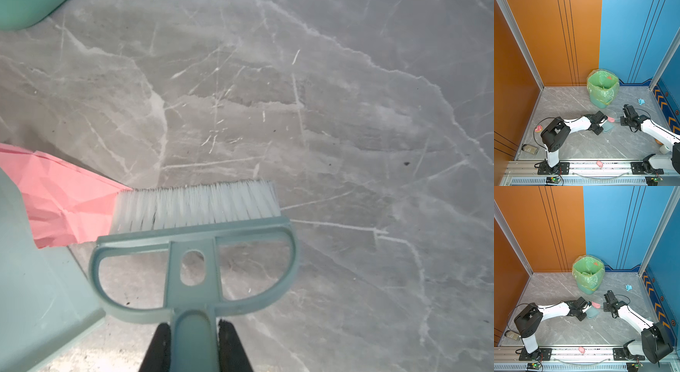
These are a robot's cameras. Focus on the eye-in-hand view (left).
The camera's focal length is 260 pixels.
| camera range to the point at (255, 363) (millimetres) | 170 |
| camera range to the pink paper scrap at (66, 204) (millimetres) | 156 |
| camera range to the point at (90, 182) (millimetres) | 162 |
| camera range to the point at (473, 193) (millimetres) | 208 |
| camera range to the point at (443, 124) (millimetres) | 211 |
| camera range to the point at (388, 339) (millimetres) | 187 |
